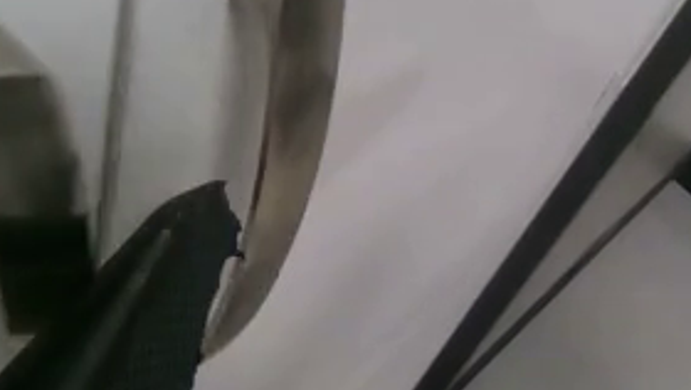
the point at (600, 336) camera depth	1067 mm
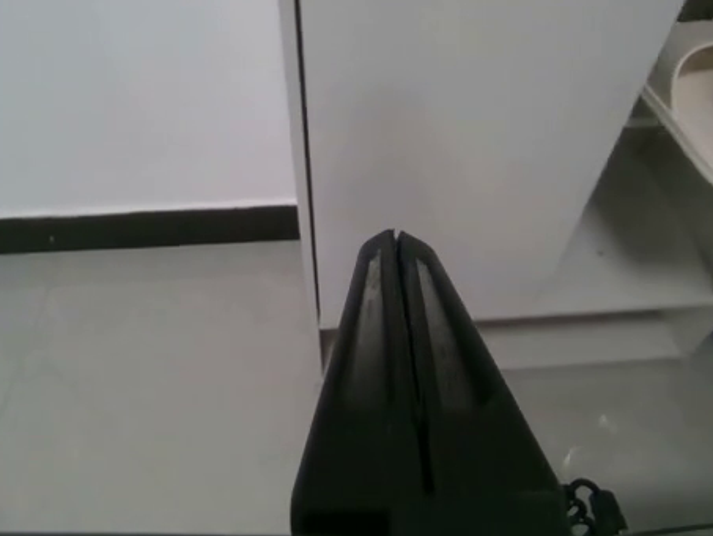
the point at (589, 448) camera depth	599 mm
